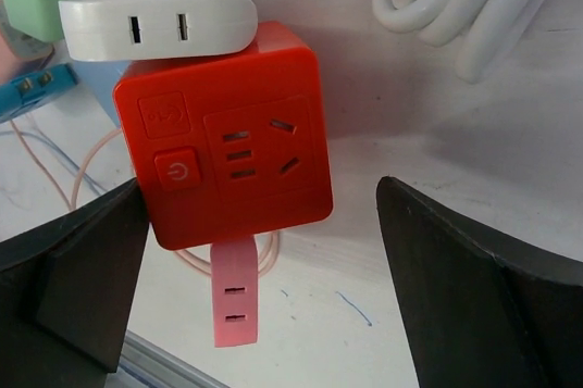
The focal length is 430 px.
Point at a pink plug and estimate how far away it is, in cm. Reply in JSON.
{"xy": [235, 298], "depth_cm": 15.5}
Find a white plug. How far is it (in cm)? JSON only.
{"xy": [157, 21], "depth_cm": 11.1}
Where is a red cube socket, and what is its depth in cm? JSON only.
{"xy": [226, 140], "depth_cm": 12.2}
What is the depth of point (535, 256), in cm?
7.9
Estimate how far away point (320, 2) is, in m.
0.160
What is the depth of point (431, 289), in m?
0.100
